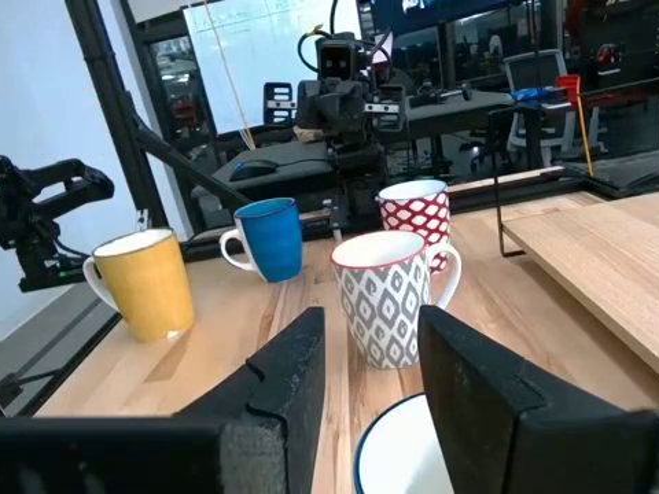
### Based on the image, should the gripper go left or right to retreat from the grey-patterned mug @ (401, 272)?
Left.

### What's the sideways direction that gets the gripper clear of the red-patterned mug @ (413, 201)?
Left.

